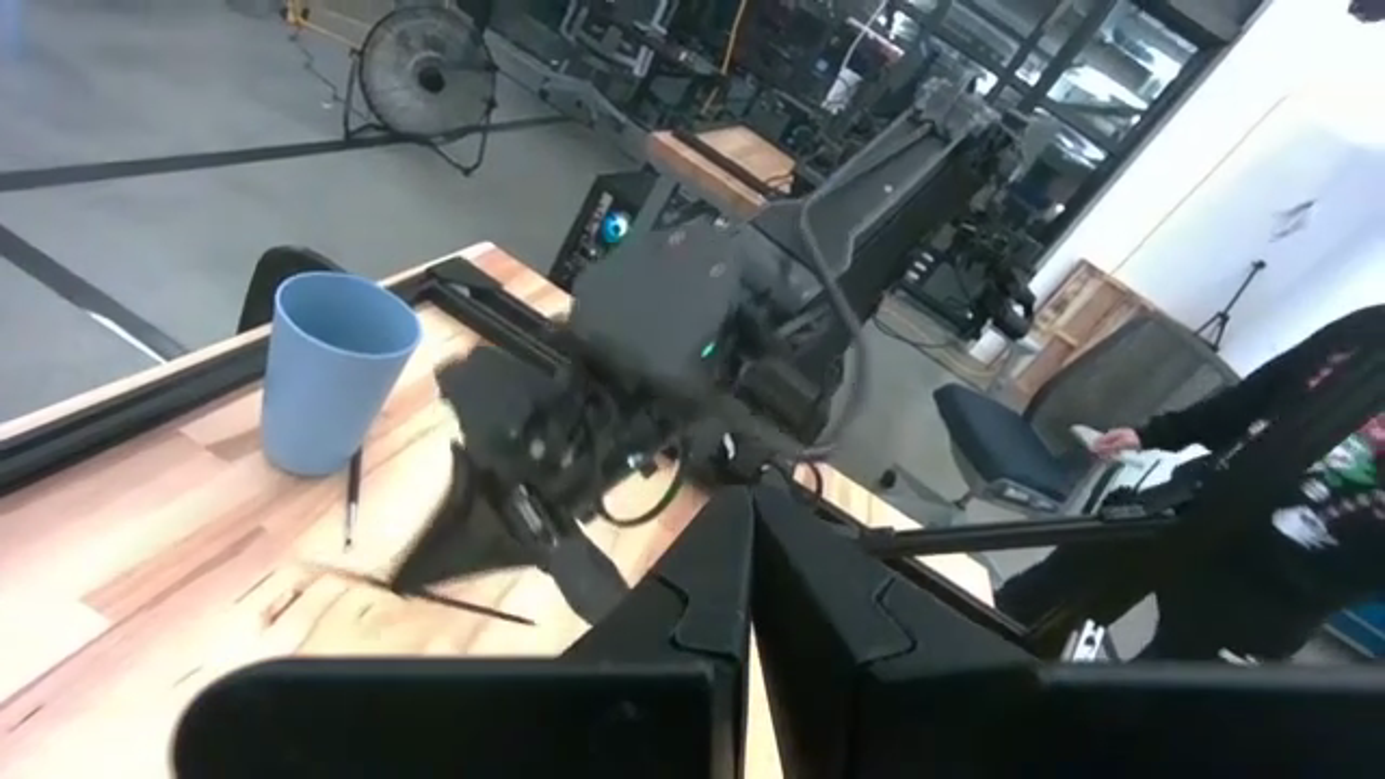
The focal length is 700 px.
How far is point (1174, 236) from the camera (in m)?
3.859
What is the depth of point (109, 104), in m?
2.164
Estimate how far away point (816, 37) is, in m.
3.818
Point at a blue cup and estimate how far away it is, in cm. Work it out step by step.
Pixel: (349, 332)
Edges: (326, 474), (354, 275)
Size in the image = sqrt((354 - 326)^2 + (474 - 275)^2) = 201 px
Physical size ≈ 13.6 cm
Depth = focal length * physical size / size in the image = 700 * 13.6 / 201 = 47.4 cm
